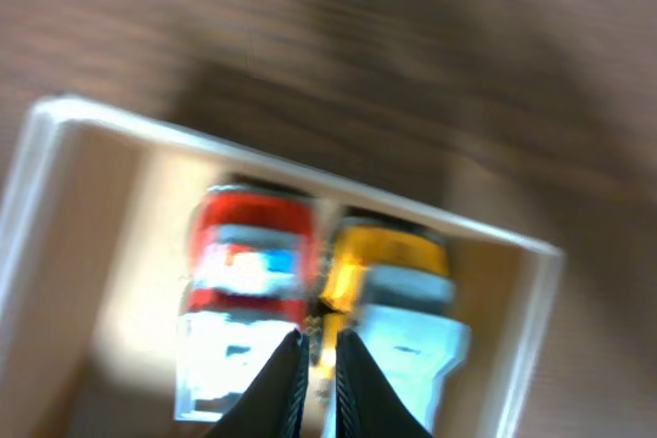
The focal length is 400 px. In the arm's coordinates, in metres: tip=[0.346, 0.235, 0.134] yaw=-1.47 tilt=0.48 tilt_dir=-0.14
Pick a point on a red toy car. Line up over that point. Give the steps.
Red toy car: pixel (253, 250)
Going straight down, the gripper lands at: (300, 307)
Error right in the image: about -0.020 m
Error up in the image: about 0.024 m
Image right, in the arm's axes = (cos(yaw), sin(yaw)) = (cos(-1.47), sin(-1.47)) = (0.101, -0.995)
Image up, in the arm's axes = (-sin(yaw), cos(yaw)) = (0.995, 0.101)
Move = error right * image right + error up * image up = -0.020 * (0.101, -0.995) + 0.024 * (0.995, 0.101) = (0.022, 0.022) m
Target = tip + move = (0.346, 0.235) + (0.022, 0.022) = (0.368, 0.257) m
Length of the move = sqrt(0.022^2 + 0.022^2) = 0.031 m
Lined up already (within 0.02 m)? 0.031 >= 0.02, so no
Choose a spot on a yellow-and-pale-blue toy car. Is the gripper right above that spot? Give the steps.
Yellow-and-pale-blue toy car: pixel (403, 287)
Going straight down, the gripper lands at: (300, 307)
Error right in the image: about 0.043 m
Error up in the image: about 0.008 m
Image right, in the arm's axes = (cos(yaw), sin(yaw)) = (cos(-1.47), sin(-1.47)) = (0.101, -0.995)
Image up, in the arm's axes = (-sin(yaw), cos(yaw)) = (0.995, 0.101)
Move = error right * image right + error up * image up = 0.043 * (0.101, -0.995) + 0.008 * (0.995, 0.101) = (0.012, -0.042) m
Target = tip + move = (0.346, 0.235) + (0.012, -0.042) = (0.358, 0.193) m
Length of the move = sqrt(0.012^2 + (-0.042)^2) = 0.044 m
Lined up (within 0.02 m)? 0.044 >= 0.02, so no
